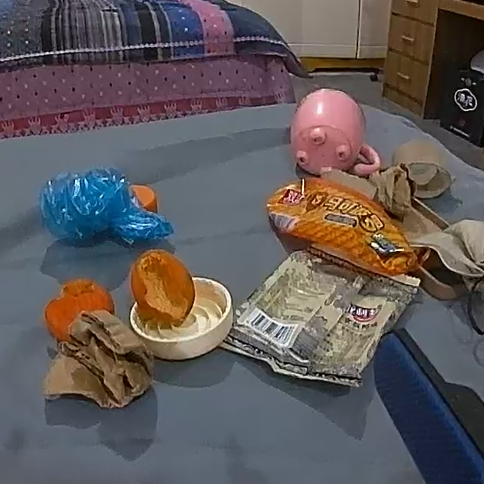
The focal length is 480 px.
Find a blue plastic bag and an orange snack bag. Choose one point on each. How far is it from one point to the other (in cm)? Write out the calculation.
Blue plastic bag: at (89, 206), depth ~ 34.9 cm
Orange snack bag: at (337, 220), depth ~ 33.7 cm
Gap in the image plane ~ 18.0 cm
Depth gap = 34.9 - 33.7 = 1.2 cm
Distance = sqrt(gap in the image plane**2 + depth gap**2) = sqrt(18.0**2 + 1.2**2) = 18.0 cm
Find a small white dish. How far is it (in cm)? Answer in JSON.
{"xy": [206, 326], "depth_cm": 28.1}
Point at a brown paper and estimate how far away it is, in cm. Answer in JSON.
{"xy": [102, 365], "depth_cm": 23.7}
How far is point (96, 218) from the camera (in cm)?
35.4
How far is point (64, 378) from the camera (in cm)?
24.0
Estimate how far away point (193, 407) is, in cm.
24.1
